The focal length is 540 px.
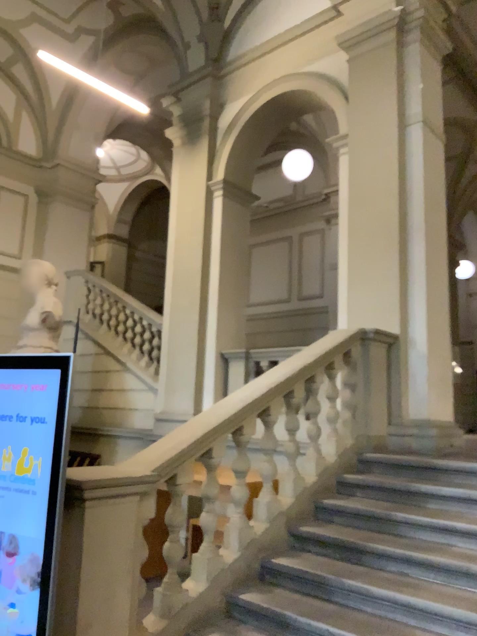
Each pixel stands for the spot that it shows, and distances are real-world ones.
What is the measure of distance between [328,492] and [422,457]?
0.75 meters

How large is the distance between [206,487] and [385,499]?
1.34 metres

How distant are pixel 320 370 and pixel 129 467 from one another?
79.5 inches

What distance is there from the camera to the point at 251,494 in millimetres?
3855

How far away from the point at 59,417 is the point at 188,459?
3.19 ft

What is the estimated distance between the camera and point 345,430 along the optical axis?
439 centimetres

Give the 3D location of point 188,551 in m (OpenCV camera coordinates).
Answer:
(-0.28, 1.31, 2.98)

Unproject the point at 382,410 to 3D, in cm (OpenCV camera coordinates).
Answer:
(122, 80, 457)

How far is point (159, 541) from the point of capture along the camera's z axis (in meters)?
2.82

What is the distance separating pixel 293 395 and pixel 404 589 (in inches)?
58.3

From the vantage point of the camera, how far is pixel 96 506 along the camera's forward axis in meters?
2.44

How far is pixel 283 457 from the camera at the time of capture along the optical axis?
3.78 meters

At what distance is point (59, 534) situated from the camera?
2.23 meters

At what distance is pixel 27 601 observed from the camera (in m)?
2.12

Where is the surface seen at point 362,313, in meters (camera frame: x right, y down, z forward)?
(1.15, -0.03, 4.98)

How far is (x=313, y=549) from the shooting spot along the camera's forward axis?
11.1ft

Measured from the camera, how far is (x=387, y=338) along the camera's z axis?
15.4ft

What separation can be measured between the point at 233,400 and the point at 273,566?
1.03 metres
